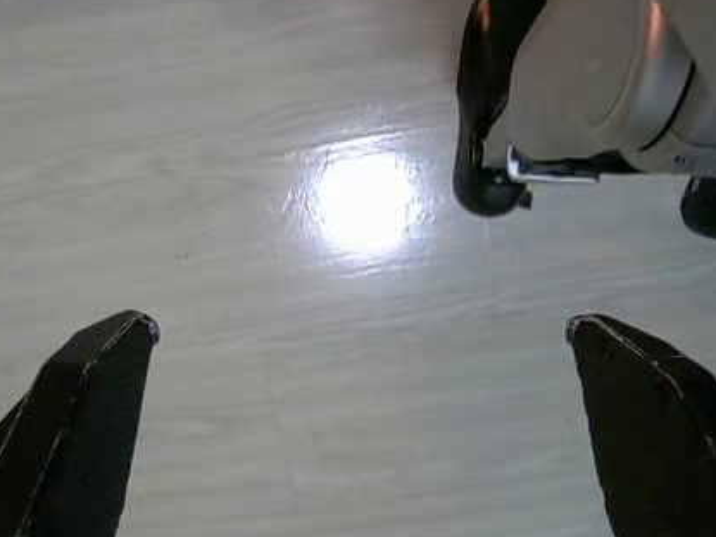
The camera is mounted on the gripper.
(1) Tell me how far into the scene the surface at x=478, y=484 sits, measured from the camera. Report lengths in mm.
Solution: 687 millimeters, roughly.
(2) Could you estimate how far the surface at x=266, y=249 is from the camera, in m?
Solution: 0.609 meters, roughly.
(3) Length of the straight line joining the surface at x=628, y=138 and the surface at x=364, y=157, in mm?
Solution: Just about 364 millimeters.
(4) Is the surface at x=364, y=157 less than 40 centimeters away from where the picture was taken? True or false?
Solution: false
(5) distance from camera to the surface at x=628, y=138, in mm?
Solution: About 235 millimeters from the camera.
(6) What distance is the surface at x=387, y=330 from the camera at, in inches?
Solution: That's 25.0 inches.
